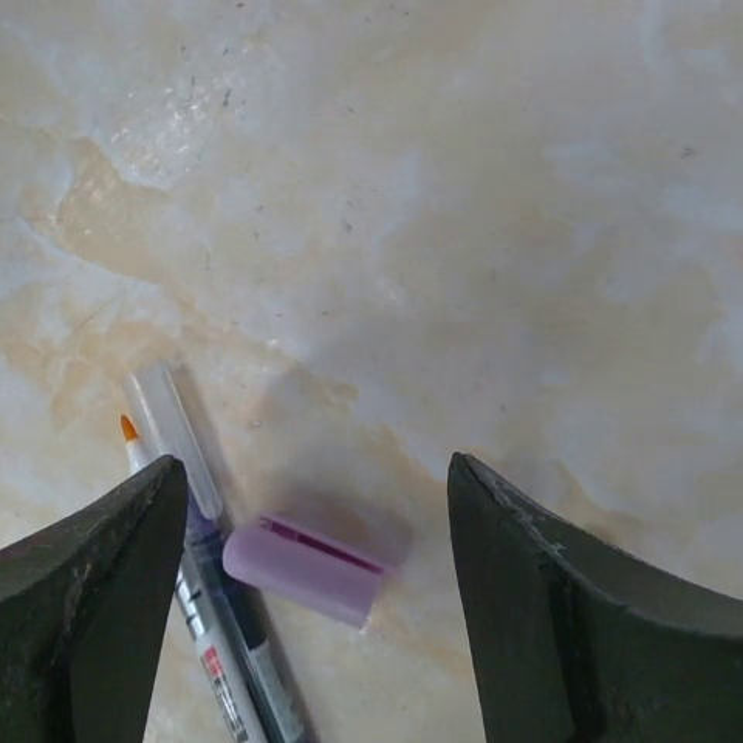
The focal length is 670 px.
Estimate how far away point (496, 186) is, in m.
0.161
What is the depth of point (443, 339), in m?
0.170
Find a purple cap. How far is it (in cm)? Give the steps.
Pixel: (282, 558)
Opposite edges: (230, 536), (375, 595)
Apparent span = √((375 - 230)² + (595 - 536)²) = 157 px
Physical span ≈ 3.9 cm
Distance from the camera = focal length × physical span / apparent span = 670 × 3.9 / 157 = 16.6 cm
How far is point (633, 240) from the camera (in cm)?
15.8
